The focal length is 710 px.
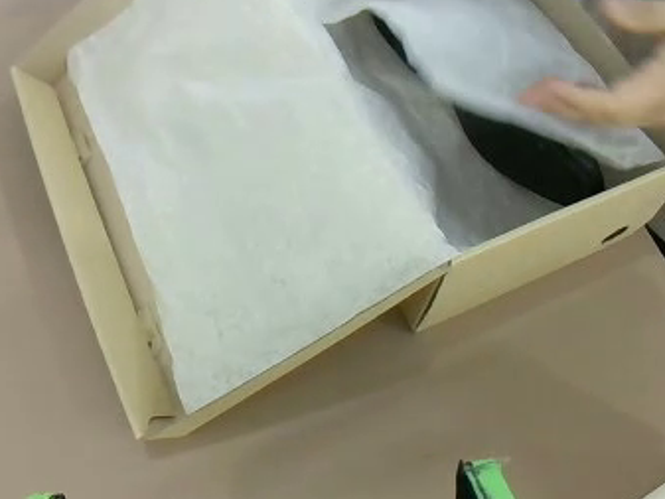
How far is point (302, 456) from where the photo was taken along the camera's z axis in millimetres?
459

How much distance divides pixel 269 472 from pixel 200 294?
126 millimetres

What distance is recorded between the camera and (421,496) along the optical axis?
17.78 inches

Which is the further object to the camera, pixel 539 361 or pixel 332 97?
pixel 539 361

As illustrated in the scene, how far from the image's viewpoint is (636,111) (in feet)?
1.326

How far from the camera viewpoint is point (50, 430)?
452mm

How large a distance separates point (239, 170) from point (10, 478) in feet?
0.859

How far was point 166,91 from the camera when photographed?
0.506 metres

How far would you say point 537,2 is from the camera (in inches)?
21.40

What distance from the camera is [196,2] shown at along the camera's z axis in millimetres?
507

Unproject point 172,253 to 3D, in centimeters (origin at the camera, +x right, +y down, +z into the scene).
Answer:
(-11.0, 0.2, 48.3)

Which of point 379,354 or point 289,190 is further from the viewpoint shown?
point 379,354

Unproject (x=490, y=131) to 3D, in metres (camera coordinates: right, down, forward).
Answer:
(0.125, -0.094, 0.553)

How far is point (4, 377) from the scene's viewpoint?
465 mm

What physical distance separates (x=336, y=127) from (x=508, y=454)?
0.248m

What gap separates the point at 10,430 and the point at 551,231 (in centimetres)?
38.3
